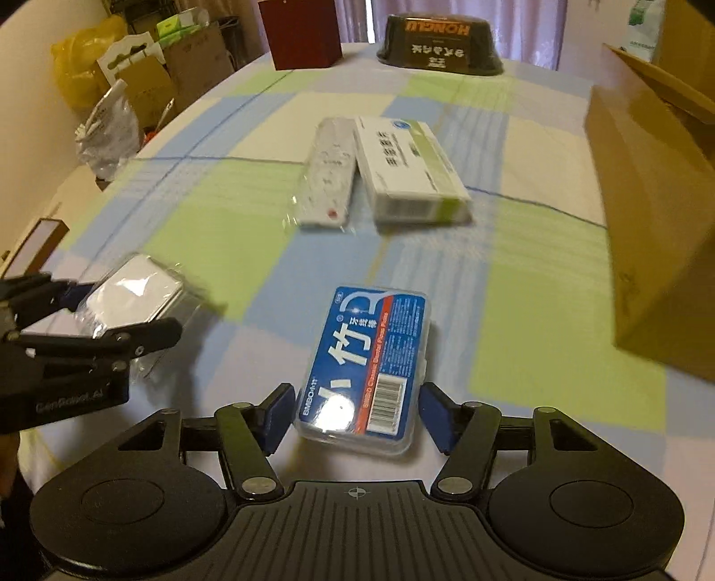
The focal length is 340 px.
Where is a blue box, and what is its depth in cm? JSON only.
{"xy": [364, 368], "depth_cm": 13.0}
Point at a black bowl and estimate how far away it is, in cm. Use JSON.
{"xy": [440, 43], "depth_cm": 37.3}
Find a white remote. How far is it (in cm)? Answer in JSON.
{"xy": [328, 174], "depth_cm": 26.0}
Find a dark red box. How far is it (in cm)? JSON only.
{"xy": [304, 31], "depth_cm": 39.2}
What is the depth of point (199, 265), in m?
0.240
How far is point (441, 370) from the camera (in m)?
0.179
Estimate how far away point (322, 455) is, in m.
0.161
